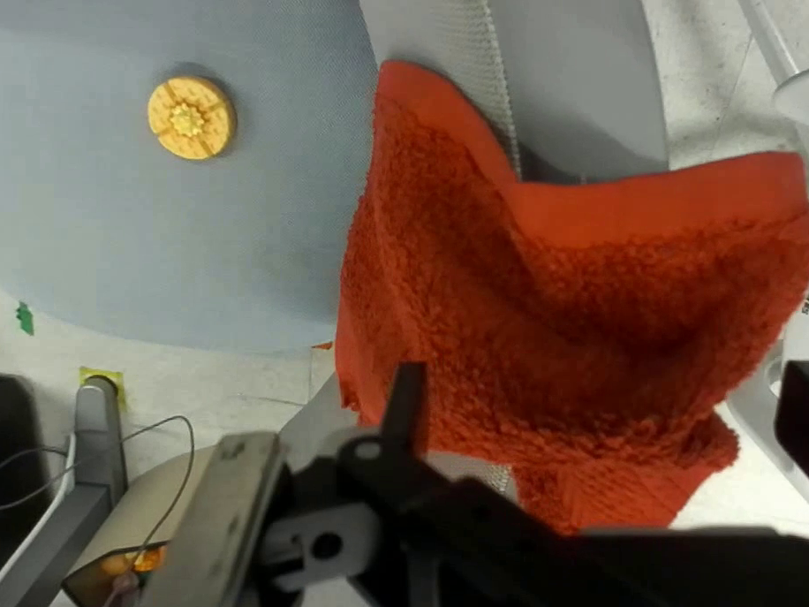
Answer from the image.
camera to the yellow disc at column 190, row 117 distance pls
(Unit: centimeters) 58.7 centimeters
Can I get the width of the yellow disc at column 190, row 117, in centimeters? 7.7 centimeters
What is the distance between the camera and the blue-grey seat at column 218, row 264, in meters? 0.672 meters
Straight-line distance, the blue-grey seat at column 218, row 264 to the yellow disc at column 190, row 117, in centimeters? 15.2 centimeters
